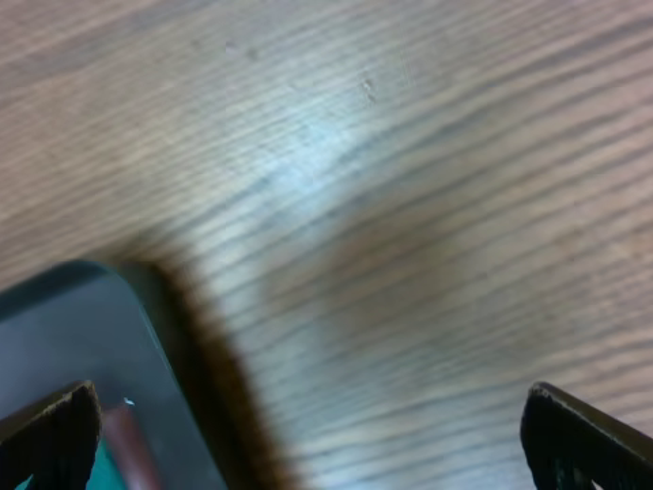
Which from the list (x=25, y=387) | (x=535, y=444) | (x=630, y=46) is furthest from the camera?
(x=25, y=387)

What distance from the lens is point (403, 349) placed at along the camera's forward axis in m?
0.20

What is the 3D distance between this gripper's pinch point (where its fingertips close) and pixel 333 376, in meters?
0.11

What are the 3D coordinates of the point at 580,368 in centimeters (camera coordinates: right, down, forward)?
(11.1, 5.4, 19.7)

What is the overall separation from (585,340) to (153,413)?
0.20 meters

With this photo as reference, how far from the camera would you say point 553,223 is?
19.0 centimetres

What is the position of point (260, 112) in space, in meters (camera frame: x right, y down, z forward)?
(-0.029, -0.058, 0.192)

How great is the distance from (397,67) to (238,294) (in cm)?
12.2

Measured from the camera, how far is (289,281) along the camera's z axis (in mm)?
201

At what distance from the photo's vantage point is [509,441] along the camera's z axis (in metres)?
0.20

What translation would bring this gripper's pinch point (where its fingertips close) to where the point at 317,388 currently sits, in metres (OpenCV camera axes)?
(0.000, 0.033, 0.112)

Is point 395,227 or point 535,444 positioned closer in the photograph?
point 535,444

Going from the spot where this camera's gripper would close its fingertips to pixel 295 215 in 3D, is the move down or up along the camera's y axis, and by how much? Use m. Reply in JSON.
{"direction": "up", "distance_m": 0.047}

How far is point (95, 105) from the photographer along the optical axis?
7.70 inches

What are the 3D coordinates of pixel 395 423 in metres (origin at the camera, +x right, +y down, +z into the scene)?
(0.032, 0.083, 0.206)

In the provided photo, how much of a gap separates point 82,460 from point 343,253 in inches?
5.11

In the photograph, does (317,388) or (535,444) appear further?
(317,388)

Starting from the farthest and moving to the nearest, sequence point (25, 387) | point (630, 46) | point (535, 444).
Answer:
point (25, 387)
point (630, 46)
point (535, 444)

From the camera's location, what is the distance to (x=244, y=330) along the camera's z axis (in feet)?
0.67

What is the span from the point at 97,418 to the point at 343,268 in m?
0.12

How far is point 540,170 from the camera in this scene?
18.8 centimetres

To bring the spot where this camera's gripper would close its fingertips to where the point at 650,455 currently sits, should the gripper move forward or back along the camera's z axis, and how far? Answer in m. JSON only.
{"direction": "back", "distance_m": 0.031}

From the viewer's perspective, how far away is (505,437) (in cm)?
20.4

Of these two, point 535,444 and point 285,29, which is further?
point 285,29

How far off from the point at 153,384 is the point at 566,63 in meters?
0.23

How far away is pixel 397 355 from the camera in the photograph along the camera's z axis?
0.662 feet

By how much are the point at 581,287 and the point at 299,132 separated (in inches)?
5.45
